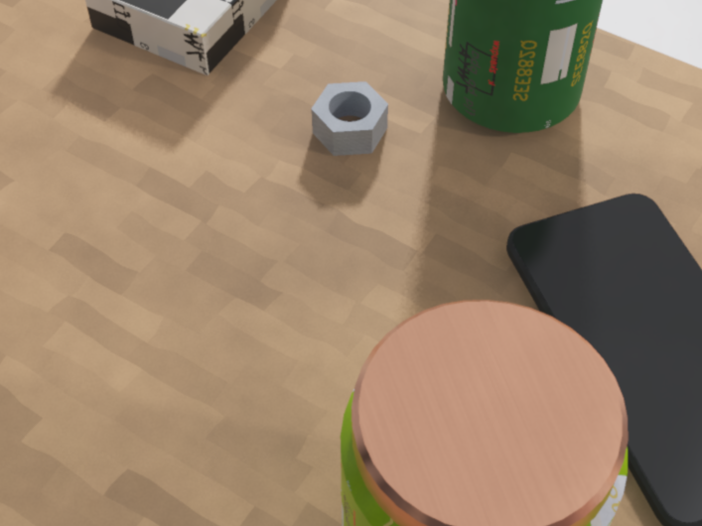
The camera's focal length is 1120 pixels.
Query: Estimate the distance between the camera and the spot at pixel column 489, row 12.
A: 151.2 centimetres B: 49.0 centimetres C: 86.1 centimetres D: 265.7 centimetres
Result: B
Query: Depth estimate for the phone at column 652, row 349, please.
A: 192.5 centimetres B: 120.0 centimetres C: 74.7 centimetres D: 46.6 centimetres
Result: D
Query: What depth would a depth sensor at the camera report for the nut at column 350, row 105?
A: 221.9 centimetres B: 445.2 centimetres C: 55.1 centimetres D: 110.6 centimetres
Result: C
Query: Distance of the phone at column 652, row 349 relative to the spot at pixel column 489, row 12?
A: 16.1 centimetres B: 9.7 centimetres
Result: A
Query: distance from camera to the jar at column 483, row 434?
A: 20.0 centimetres B: 31.3 centimetres
Result: B
Query: From where the camera is, is the spot at pixel column 363, row 473 the more distant one compared to the spot at pixel column 332, row 464?
A: No B: Yes
Result: A
Query: Depth of the spot at pixel column 274, row 30 from the viewer?
A: 28.8 centimetres B: 59.4 centimetres
Result: B
